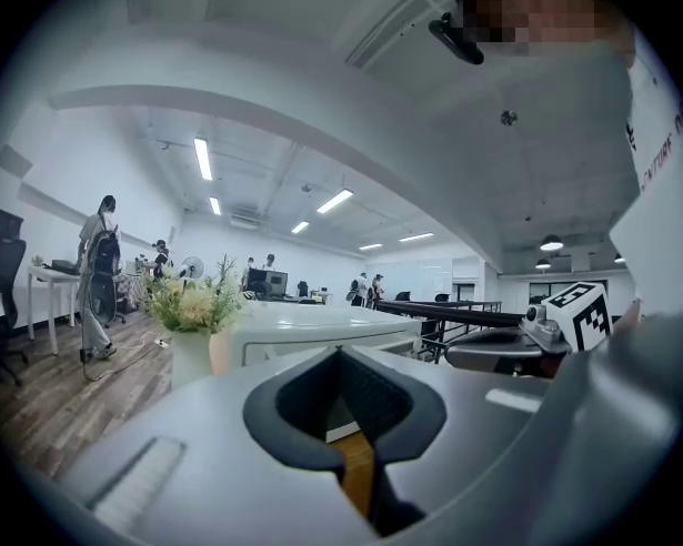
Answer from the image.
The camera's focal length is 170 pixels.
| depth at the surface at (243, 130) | 78.1in |
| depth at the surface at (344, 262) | 254.5in |
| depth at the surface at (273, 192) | 159.0in |
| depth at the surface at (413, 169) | 58.7in |
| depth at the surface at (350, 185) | 145.2in |
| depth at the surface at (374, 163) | 48.5in |
